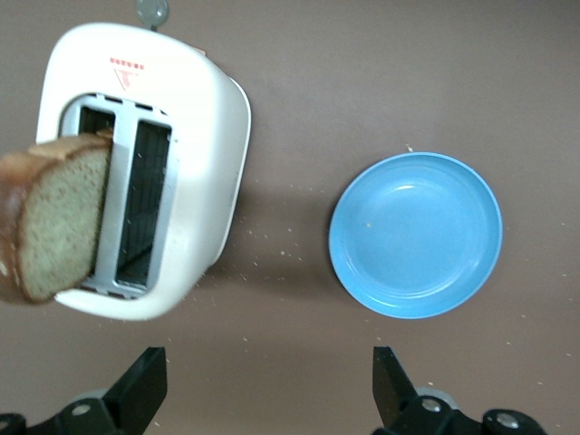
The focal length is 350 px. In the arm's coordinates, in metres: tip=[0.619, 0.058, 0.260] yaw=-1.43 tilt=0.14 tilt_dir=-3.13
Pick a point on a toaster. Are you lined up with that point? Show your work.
Toaster: pixel (178, 117)
Going straight down, the gripper lands at: (288, 222)
Error right in the image ≈ -0.071 m
Error up in the image ≈ 0.115 m
Image right, in the arm's axes = (cos(yaw), sin(yaw)) = (cos(-1.43), sin(-1.43)) = (0.140, -0.990)
Image up, in the arm's axes = (-sin(yaw), cos(yaw)) = (0.990, 0.140)
Move = error right * image right + error up * image up = -0.071 * (0.140, -0.990) + 0.115 * (0.990, 0.140) = (0.104, 0.086) m
Goal = tip + move = (0.619, 0.058) + (0.104, 0.086) = (0.723, 0.144) m
Distance to move = sqrt(0.104^2 + 0.086^2) = 0.135 m
Lined up (within 0.02 m)? 0.135 >= 0.02, so no
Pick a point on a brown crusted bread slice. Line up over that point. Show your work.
Brown crusted bread slice: pixel (53, 183)
Going straight down, the gripper lands at: (288, 222)
Error right in the image ≈ -0.131 m
Error up in the image ≈ 0.076 m
Image right, in the arm's axes = (cos(yaw), sin(yaw)) = (cos(-1.43), sin(-1.43)) = (0.140, -0.990)
Image up, in the arm's axes = (-sin(yaw), cos(yaw)) = (0.990, 0.140)
Move = error right * image right + error up * image up = -0.131 * (0.140, -0.990) + 0.076 * (0.990, 0.140) = (0.057, 0.140) m
Goal = tip + move = (0.619, 0.058) + (0.057, 0.140) = (0.676, 0.198) m
Distance to move = sqrt(0.057^2 + 0.140^2) = 0.151 m
Lined up before moving (within 0.02 m)? 0.151 >= 0.02, so no
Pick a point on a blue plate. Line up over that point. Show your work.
Blue plate: pixel (415, 240)
Going straight down, the gripper lands at: (288, 222)
Error right in the image ≈ 0.153 m
Error up in the image ≈ -0.023 m
Image right, in the arm's axes = (cos(yaw), sin(yaw)) = (cos(-1.43), sin(-1.43)) = (0.140, -0.990)
Image up, in the arm's axes = (-sin(yaw), cos(yaw)) = (0.990, 0.140)
Move = error right * image right + error up * image up = 0.153 * (0.140, -0.990) + (-0.023) * (0.990, 0.140) = (-0.001, -0.155) m
Goal = tip + move = (0.619, 0.058) + (-0.001, -0.155) = (0.618, -0.097) m
Distance to move = sqrt((-0.001)^2 + (-0.155)^2) = 0.155 m
Lined up before moving (within 0.02 m)? 0.155 >= 0.02, so no
